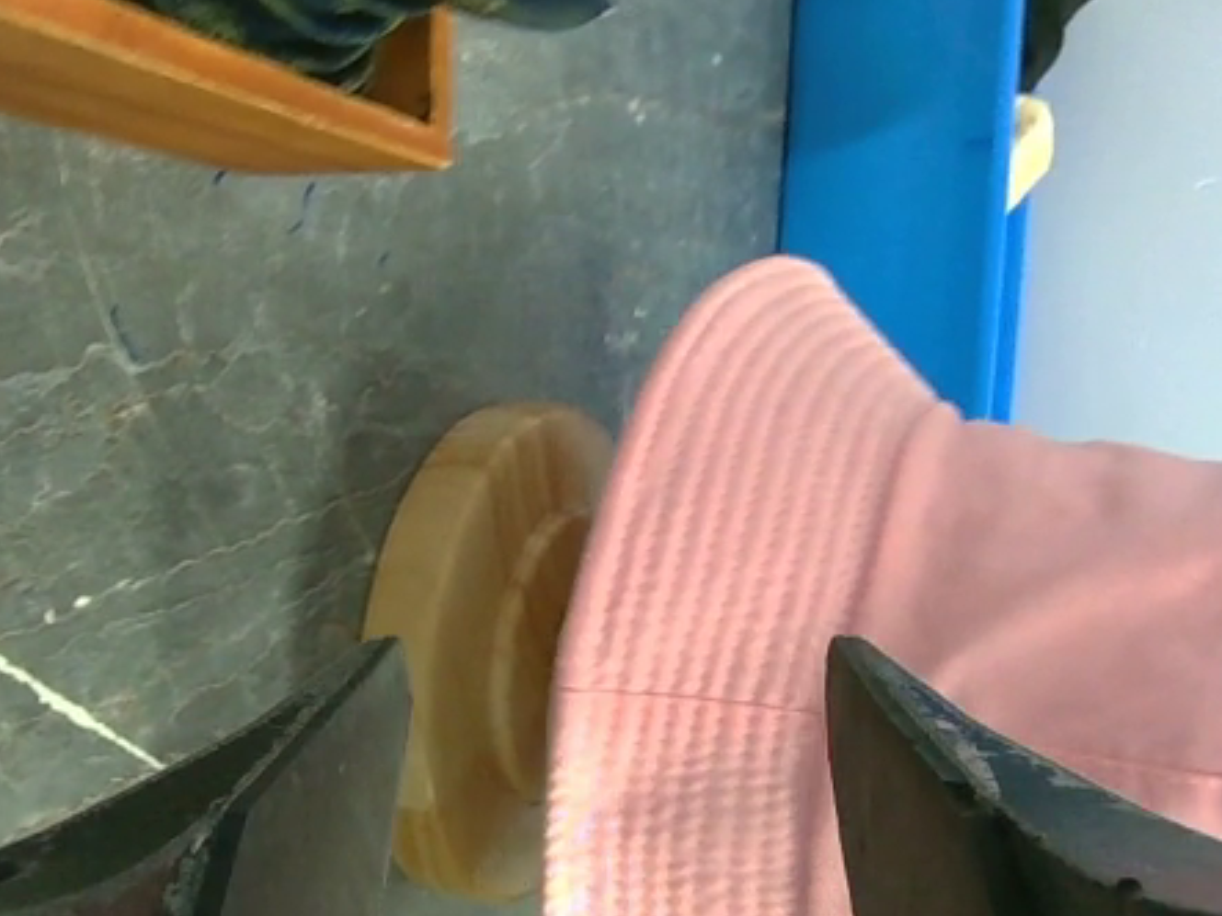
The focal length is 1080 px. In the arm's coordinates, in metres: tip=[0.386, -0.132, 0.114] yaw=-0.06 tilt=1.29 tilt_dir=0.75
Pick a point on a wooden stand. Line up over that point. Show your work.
Wooden stand: pixel (462, 663)
Where the gripper would land: (58, 608)
Error right in the image ≈ 0.103 m
Error up in the image ≈ -0.032 m
Image right, in the arm's axes = (cos(yaw), sin(yaw)) = (cos(-0.06), sin(-0.06)) = (0.998, -0.060)
Image up, in the arm's axes = (-sin(yaw), cos(yaw)) = (0.060, 0.998)
Move = error right · image right + error up · image up = 0.103 · (0.998, -0.060) + (-0.032) · (0.060, 0.998) = (0.101, -0.038) m
New position = tip + move = (0.386, -0.132) + (0.101, -0.038) = (0.487, -0.170) m
Length of the move = √(0.101² + (-0.038)²) = 0.108 m
Lined up before moving (within 0.02 m)? 0.108 ≥ 0.02, so no
